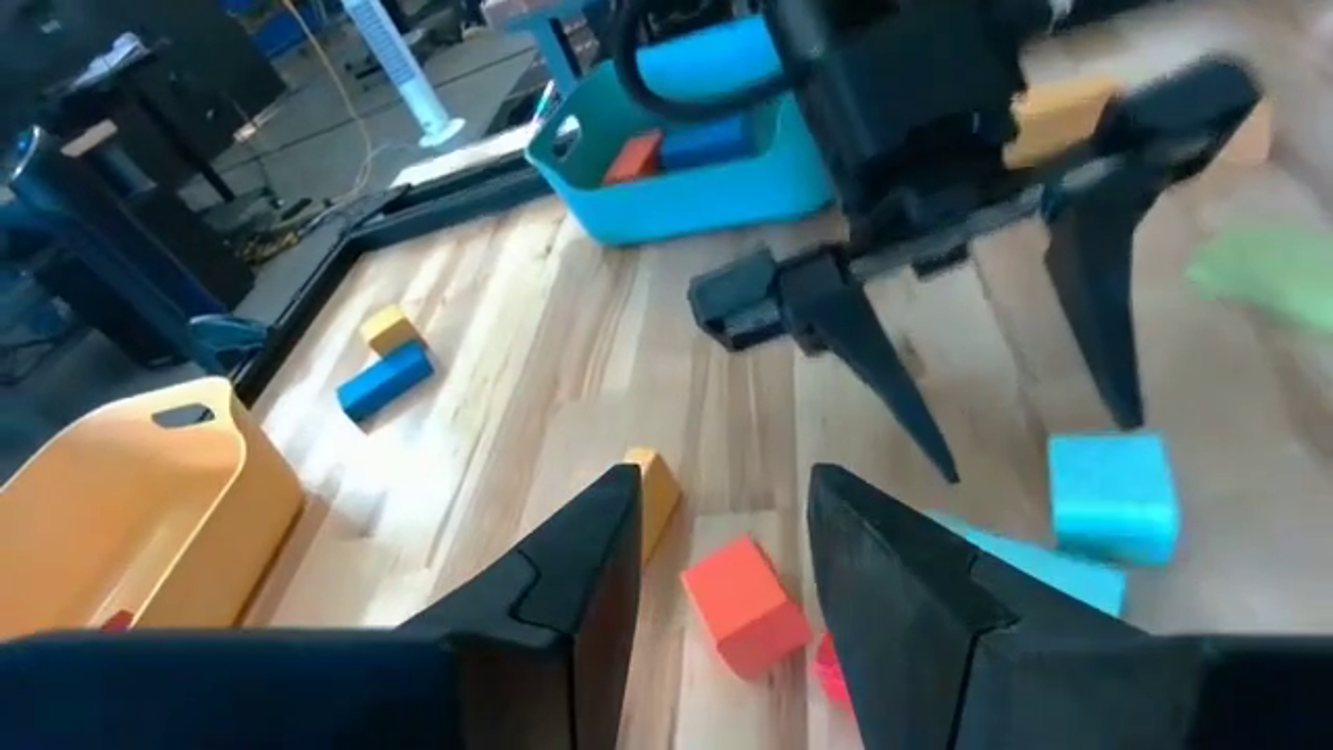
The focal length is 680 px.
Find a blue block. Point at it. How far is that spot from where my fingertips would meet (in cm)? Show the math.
Where the fingertips would meet: pixel (733, 499), depth ~ 11.0 cm
Blue block: pixel (1113, 486), depth ~ 19.7 cm
Ahead = object depth - fingertip depth = 19.7 - 11.0 = 8.7 cm
Right of the fingertips ~ 12.0 cm
Down from the fingertips ~ 1.2 cm
Total distance = sqrt(ahead**2 + right**2 + down**2) = sqrt(8.7**2 + 12.0**2 + 1.2**2) = 14.9 cm
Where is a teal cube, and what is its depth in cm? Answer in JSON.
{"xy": [1094, 576], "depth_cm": 19.4}
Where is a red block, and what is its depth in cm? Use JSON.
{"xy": [636, 163], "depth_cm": 47.3}
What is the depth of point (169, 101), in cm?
376.8
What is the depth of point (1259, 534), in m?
0.20
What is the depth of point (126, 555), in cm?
39.9
